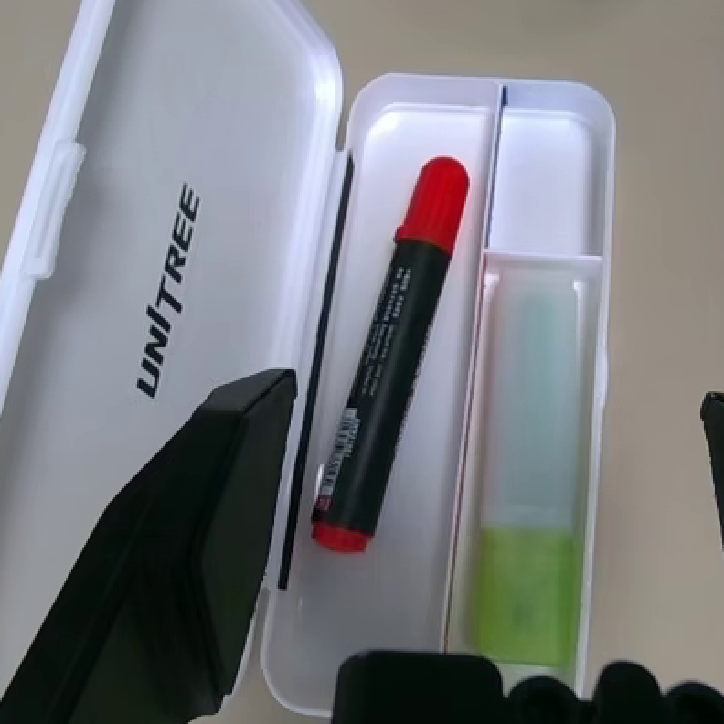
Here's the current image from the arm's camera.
Query: If you measured the red marker with a tape, what would you get along its longest side, in inches?
Result: About 4.9 inches.
Query: open gripper how much for the red marker, in inches?
Result: About 0.6 inches.
